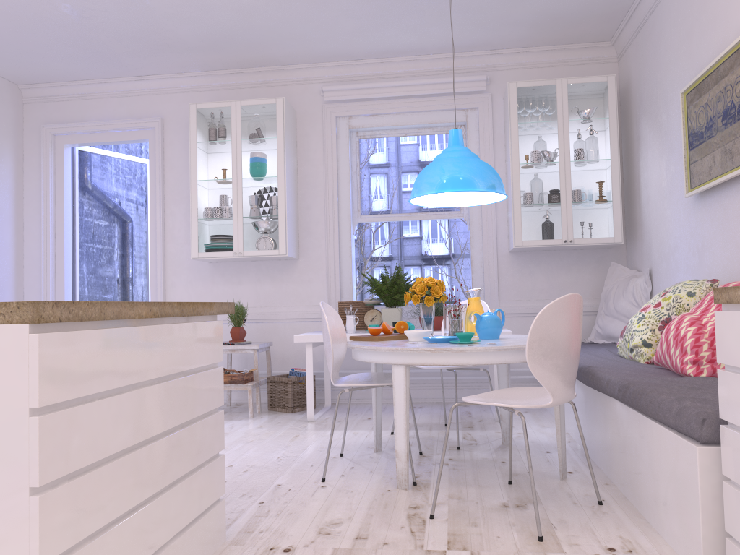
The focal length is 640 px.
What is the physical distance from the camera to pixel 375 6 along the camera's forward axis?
4.53m

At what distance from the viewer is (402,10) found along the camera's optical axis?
461 cm

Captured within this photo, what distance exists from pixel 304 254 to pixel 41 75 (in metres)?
2.84

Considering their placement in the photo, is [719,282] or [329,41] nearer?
[719,282]

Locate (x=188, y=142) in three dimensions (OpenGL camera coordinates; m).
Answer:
(-1.63, 1.21, -5.76)

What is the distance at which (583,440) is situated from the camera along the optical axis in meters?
2.57

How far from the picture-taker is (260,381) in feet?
16.4

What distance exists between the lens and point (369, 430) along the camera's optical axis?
4198 millimetres

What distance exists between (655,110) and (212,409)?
12.2 ft

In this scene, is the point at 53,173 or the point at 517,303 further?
the point at 53,173

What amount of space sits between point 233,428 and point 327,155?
97.6 inches

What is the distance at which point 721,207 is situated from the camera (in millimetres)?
3394

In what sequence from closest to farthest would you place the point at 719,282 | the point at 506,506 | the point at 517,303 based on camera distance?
1. the point at 506,506
2. the point at 719,282
3. the point at 517,303

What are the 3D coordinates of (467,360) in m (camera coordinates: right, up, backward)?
(0.42, -0.35, -2.74)

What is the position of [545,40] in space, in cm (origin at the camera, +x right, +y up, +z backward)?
(143, 192, -521)

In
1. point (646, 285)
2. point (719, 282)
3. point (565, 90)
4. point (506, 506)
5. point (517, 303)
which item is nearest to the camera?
point (506, 506)

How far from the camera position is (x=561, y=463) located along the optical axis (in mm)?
2915

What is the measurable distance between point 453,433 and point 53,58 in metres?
4.41

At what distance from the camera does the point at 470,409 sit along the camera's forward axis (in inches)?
194

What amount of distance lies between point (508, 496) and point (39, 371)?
79.4 inches

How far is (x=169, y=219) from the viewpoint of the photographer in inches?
227

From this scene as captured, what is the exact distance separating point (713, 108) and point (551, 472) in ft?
6.68

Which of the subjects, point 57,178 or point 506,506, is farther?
point 57,178
